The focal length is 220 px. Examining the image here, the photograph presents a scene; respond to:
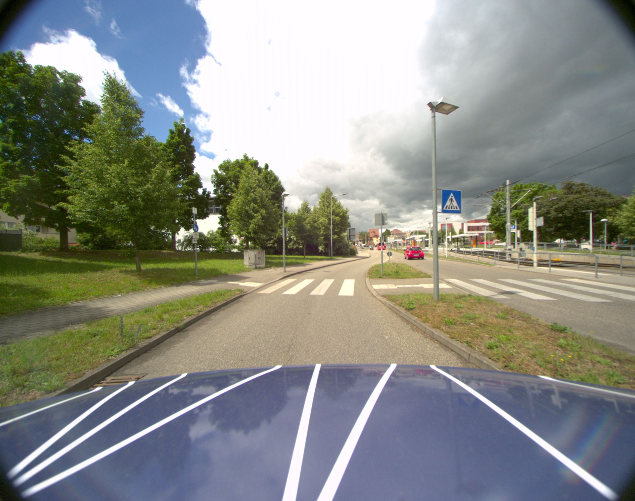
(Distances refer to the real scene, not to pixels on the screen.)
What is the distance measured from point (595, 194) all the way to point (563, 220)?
3.97m

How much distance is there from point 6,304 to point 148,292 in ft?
10.4

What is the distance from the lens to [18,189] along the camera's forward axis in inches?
507

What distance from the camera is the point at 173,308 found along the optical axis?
6.09 metres

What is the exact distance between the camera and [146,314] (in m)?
5.61

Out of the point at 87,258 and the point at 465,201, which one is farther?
the point at 87,258

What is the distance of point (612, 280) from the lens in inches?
353

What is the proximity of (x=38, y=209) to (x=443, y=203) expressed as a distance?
21554mm

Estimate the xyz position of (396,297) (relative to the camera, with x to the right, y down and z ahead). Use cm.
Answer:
(255, 146, 732)

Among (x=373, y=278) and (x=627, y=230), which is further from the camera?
(x=627, y=230)

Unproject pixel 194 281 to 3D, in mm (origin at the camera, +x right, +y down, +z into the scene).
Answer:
(-5940, 1363, 10633)

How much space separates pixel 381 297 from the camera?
7428 mm

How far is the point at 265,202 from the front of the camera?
1739cm

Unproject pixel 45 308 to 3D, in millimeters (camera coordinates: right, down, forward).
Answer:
(-7242, 1464, 5919)

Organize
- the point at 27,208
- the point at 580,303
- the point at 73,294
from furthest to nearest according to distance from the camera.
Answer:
the point at 27,208 → the point at 73,294 → the point at 580,303

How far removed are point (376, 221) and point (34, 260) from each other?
62.0 feet

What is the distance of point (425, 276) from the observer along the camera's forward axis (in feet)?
36.2

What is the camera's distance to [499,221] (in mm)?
44926

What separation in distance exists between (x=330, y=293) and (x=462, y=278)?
7379 millimetres

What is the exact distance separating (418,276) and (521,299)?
4713 millimetres

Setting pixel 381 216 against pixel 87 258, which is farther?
pixel 87 258

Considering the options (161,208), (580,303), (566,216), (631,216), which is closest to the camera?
(580,303)

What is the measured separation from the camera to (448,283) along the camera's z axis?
957 cm
